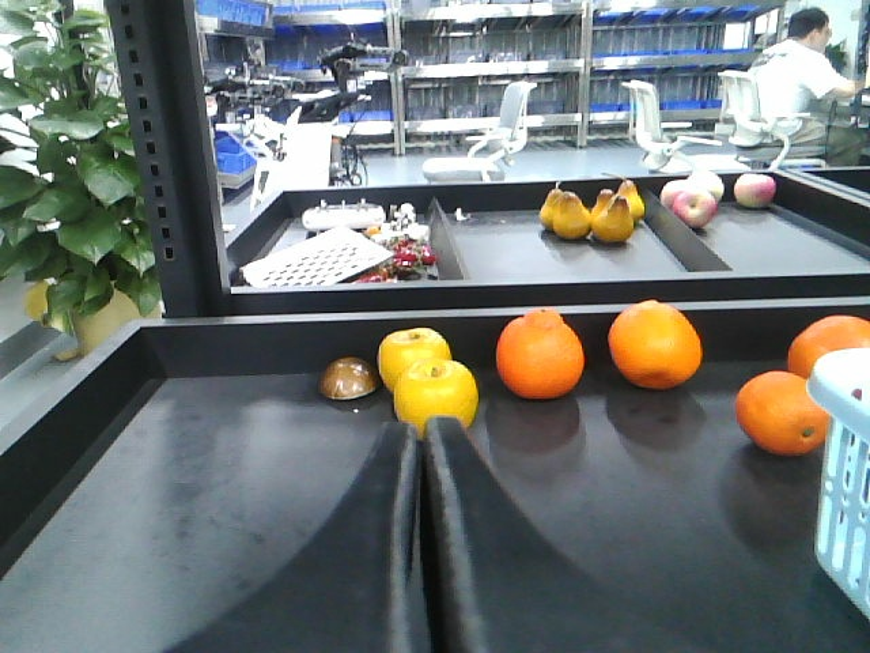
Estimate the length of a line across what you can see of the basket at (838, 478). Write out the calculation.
True span ≈ 16.1 cm
Edge pixels: (838, 351), (838, 584)
Apparent span = 584 - 351 = 233 px
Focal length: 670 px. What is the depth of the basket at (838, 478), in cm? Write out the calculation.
Distance = focal length · true span / apparent span = 670 · 16.1 / 233 = 46.3 cm
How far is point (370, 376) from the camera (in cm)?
78.7
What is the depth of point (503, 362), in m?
0.762
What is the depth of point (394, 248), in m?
1.248
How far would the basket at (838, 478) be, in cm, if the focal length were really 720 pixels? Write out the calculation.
Distance = focal length · true span / apparent span = 720 · 16.1 / 233 = 49.8 cm
